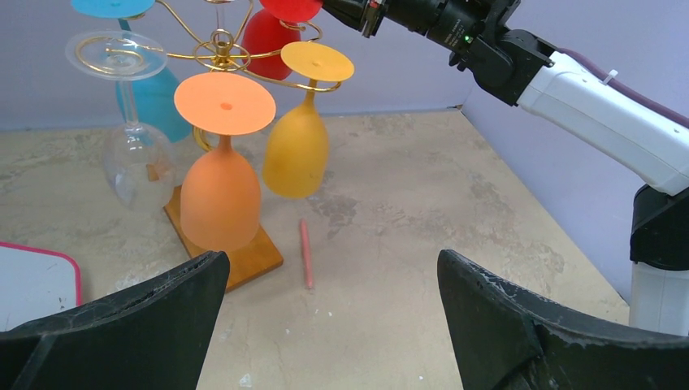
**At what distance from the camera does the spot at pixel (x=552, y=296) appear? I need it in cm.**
Depth: 69.1 cm.

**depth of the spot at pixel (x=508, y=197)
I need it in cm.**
85.9 cm, roughly.

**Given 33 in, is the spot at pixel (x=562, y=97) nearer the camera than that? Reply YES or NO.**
YES

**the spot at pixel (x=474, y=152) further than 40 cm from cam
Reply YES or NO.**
YES

